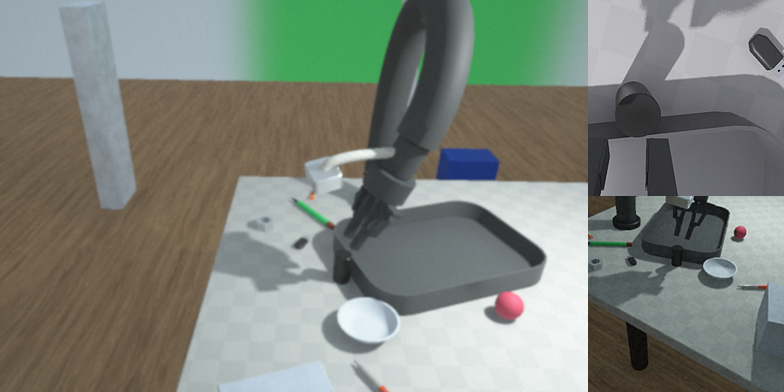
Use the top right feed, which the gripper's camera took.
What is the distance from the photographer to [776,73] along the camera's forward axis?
211 mm

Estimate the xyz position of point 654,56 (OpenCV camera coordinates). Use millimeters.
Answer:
(-25, -34, 185)

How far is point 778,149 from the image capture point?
7.86 inches

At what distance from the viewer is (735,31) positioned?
20.0cm

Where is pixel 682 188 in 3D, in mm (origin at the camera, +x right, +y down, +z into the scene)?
(-4, 82, 214)

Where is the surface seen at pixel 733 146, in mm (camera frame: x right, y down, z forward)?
(42, 44, 219)

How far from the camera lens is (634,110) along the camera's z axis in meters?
0.14

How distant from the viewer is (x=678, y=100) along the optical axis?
0.652 feet

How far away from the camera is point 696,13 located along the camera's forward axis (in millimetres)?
187

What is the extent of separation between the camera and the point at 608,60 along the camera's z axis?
0.575ft

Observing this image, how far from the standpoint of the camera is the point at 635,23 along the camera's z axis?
175 mm

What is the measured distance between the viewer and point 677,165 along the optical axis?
0.21 m
